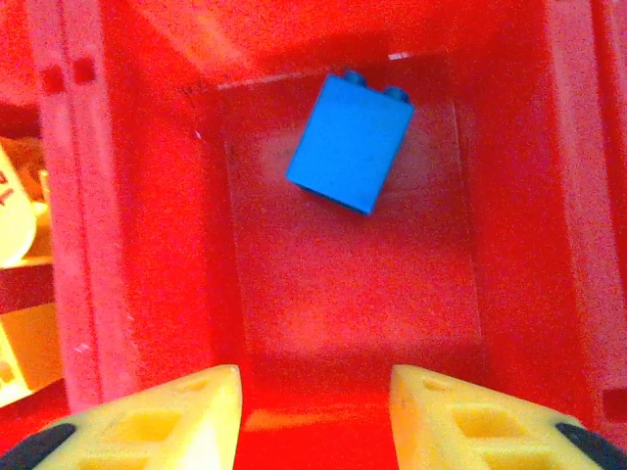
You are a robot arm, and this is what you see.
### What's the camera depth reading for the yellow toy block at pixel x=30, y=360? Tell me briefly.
Looks like 0.149 m.

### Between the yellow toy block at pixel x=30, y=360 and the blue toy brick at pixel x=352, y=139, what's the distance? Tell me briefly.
Around 0.149 m, point to point.

